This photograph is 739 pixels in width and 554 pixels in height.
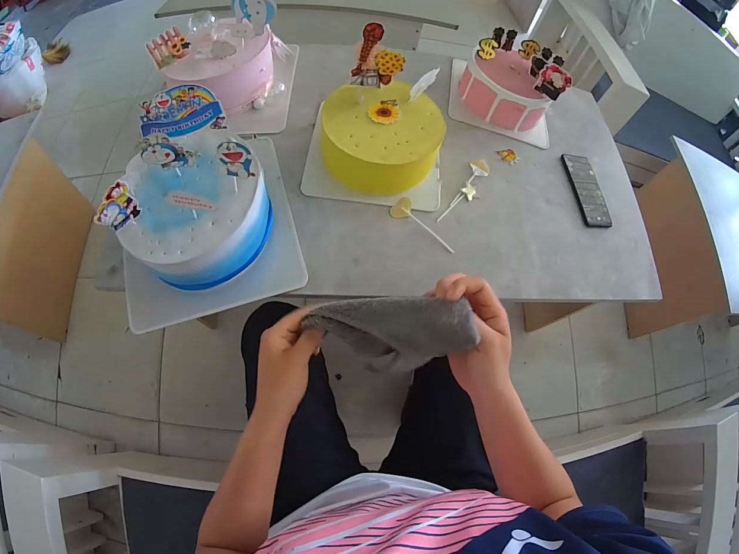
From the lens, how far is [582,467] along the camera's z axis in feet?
2.075

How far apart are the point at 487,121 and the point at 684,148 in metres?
0.749

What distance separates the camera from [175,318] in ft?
1.431

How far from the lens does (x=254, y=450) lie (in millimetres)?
297

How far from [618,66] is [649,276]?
667 millimetres

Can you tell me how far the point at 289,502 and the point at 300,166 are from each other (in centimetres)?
48.6

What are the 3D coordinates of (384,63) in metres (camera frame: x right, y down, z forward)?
(0.021, -0.310, 0.466)

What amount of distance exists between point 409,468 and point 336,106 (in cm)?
55.6

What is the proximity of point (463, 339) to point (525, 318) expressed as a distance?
0.811m

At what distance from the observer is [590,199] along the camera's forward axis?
1.901ft

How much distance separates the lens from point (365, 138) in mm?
474

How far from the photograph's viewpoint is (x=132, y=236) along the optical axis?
0.368 metres

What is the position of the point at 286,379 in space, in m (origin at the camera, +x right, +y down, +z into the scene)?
(-0.074, 0.091, 0.310)

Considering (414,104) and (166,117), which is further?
(414,104)

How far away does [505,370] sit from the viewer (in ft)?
0.970

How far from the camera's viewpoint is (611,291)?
0.533 m

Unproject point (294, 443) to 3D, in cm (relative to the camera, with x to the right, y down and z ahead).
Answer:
(-10.0, 22.0, 44.1)

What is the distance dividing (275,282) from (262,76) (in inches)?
14.17

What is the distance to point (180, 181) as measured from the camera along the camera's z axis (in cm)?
40.2
